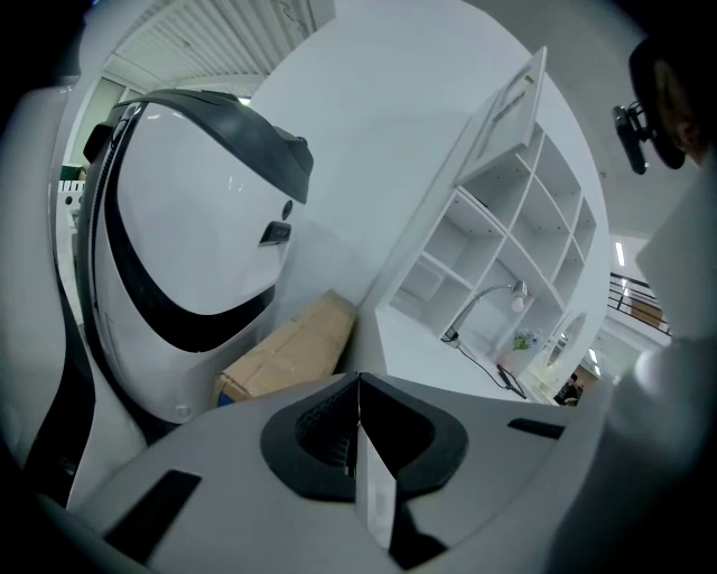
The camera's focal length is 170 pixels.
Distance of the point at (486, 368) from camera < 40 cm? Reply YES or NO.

NO

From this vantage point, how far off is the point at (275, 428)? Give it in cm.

Around 4.8 cm.

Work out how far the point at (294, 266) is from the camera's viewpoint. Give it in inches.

Looks like 31.6 in.

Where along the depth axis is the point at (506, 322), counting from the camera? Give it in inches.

That's 33.9 in.

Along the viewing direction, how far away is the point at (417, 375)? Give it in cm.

33.6 cm.

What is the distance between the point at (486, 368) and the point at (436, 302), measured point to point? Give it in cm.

Straight line: 41.5 cm.

